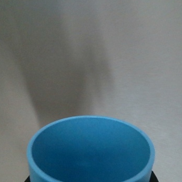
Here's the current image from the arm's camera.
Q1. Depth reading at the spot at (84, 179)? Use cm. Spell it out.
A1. Sixteen centimetres

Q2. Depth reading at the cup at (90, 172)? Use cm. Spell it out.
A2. Sixteen centimetres

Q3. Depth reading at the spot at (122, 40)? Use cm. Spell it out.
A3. Twenty-four centimetres

